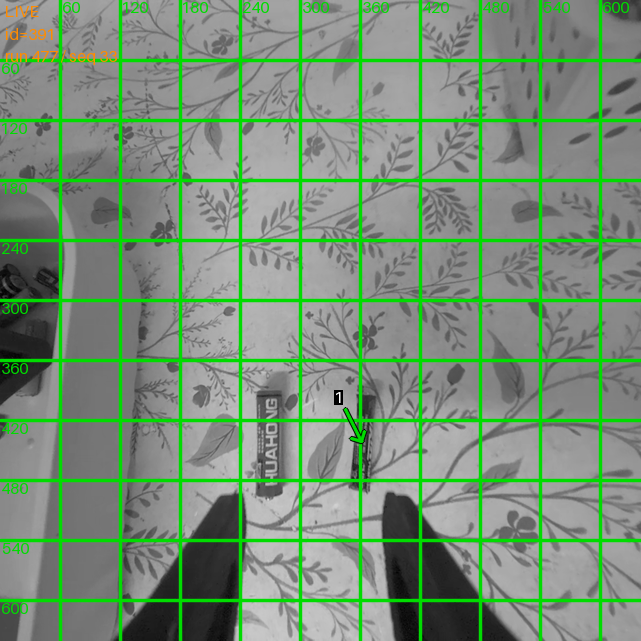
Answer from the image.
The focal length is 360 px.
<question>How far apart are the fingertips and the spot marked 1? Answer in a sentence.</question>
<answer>The spot marked 1 lies roughly 3.2 in from the fingertips.</answer>
